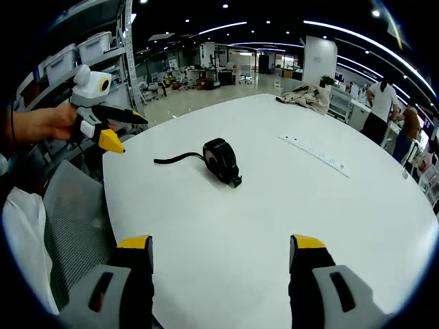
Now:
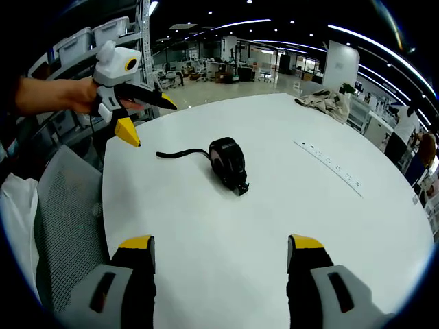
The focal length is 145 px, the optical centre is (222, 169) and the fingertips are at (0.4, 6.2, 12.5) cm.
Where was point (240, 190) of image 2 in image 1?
[234, 183]
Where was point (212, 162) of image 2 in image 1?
[207, 161]
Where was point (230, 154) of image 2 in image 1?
[223, 152]
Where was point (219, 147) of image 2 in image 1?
[212, 147]
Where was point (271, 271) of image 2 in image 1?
[270, 263]
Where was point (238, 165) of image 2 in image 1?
[230, 160]
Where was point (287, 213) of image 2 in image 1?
[279, 200]
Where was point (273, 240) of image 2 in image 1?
[269, 231]
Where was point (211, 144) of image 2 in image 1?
[204, 146]
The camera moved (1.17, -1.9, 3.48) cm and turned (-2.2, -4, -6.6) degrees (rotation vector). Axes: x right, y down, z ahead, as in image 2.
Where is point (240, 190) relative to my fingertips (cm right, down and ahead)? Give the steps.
Same point in image 1: (234, 183)
Lens distortion: small
Without the rotation = (234, 183) rotated by (2.2, 4, 6.6) degrees = (243, 179)
Shift in y = 179 - 190 = -11 px
Pixels from centre = 179 - 169 = 10 px
Depth = (focal length * move down - pixels from centre * move ahead) / shift = (145 * (-1.9) - 10 * 3.48) / (-11) = (-275.5 - 34.8) / (-11) = -310.3 / (-11) = 28.2 cm
Right of the camera = (x - centre x) * depth / focal length = (240 - 222) * 28.2 / 145 = 3.5 cm
Down from the camera = (y - centre y) * depth / focal length = (190 - 169) * 28.2 / 145 = 4.1 cm
Offset = (right, down, depth) - fingertips = (3.5, 4.1, 28.2) - (0.4, 6.2, 12.5) = (3.1, -2.1, 15.7) cm
Between the fingers? no
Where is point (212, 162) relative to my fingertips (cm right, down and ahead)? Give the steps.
Same point in image 1: (207, 161)
Lens distortion: small
Without the rotation = (207, 161) rotated by (2.2, 4, 6.6) degrees = (218, 154)
Shift in y = 154 - 162 = -8 px, too small to triangulate
Depth by eye ≈ 31.2 cm
Right of the camera ≈ -2.0 cm
Down from the camera ≈ -1.6 cm
Offset = (right, down, depth) - fingertips = (-2.0, -1.6, 31.2) - (0.4, 6.2, 12.5) = (-2.4, -7.8, 18.7) cm
Between the fingers? no
